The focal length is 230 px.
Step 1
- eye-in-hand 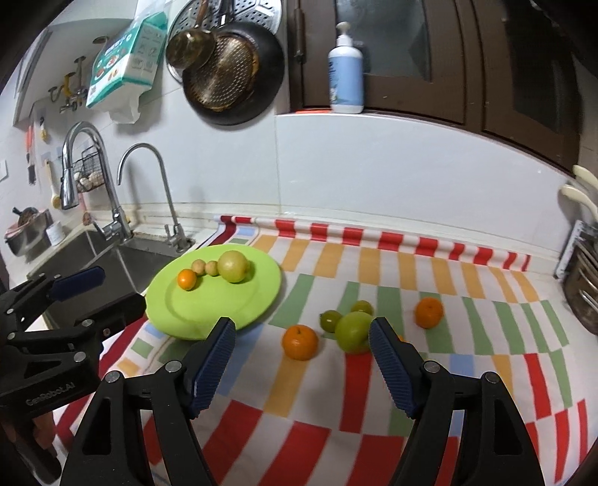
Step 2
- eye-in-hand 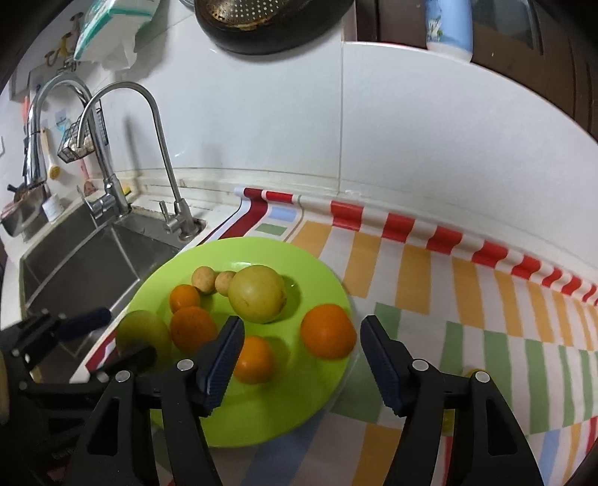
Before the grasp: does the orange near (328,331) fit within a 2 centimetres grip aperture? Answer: No.
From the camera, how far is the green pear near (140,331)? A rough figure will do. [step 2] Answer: 13 centimetres.
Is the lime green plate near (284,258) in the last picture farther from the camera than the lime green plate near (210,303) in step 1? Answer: No.
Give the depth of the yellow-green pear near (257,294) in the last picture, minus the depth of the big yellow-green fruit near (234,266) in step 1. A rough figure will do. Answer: -16 centimetres.
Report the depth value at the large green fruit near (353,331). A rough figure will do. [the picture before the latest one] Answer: 23 centimetres.
